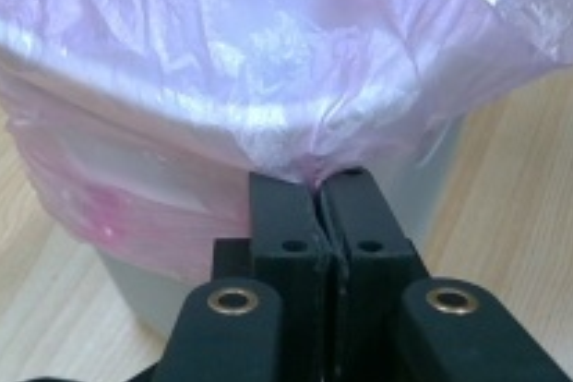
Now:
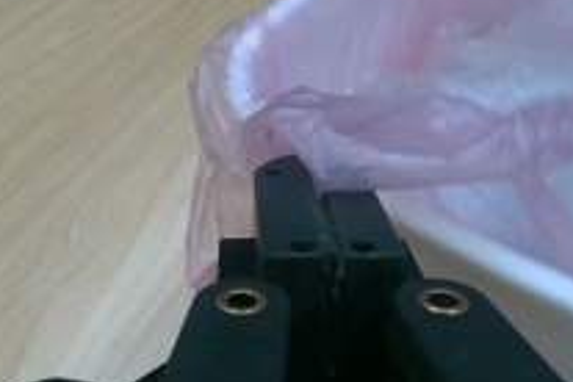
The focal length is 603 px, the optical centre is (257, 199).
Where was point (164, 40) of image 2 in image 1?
hidden
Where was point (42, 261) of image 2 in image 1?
out of view
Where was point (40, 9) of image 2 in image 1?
out of view
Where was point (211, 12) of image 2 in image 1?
out of view
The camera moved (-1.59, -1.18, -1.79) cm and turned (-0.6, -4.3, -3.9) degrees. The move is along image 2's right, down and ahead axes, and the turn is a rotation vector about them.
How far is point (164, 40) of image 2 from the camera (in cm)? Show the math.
Match in image 1: hidden, so can't triangulate
Depth ≈ 41.5 cm
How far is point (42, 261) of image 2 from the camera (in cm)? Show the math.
Match in image 1: out of view, so can't triangulate
Depth ≈ 30.3 cm
